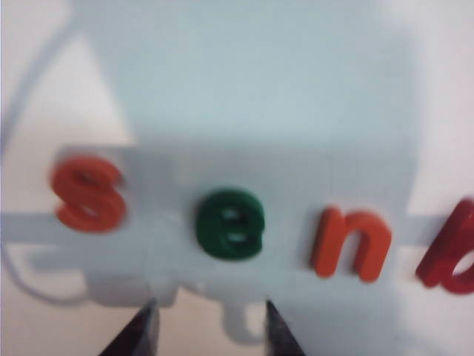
(1) How far do the fingertips need to slide left or right to match up with the red letter located at column 83, row 182? A rough figure will do.
Solution: Left by 4 cm.
(2) How much reach is still needed along the approach axis to get level with the red letter located at column 83, row 182? A rough figure will do.
Solution: 2 cm.
